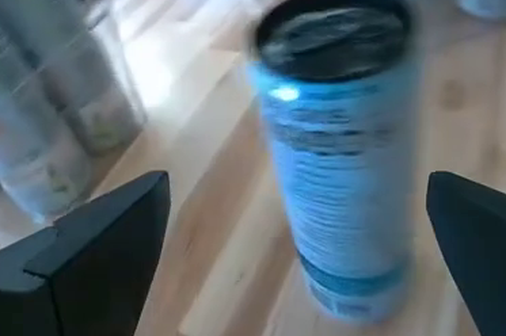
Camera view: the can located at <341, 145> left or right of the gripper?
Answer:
Right.
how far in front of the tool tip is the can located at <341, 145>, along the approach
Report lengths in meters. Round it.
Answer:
~0.03 meters.
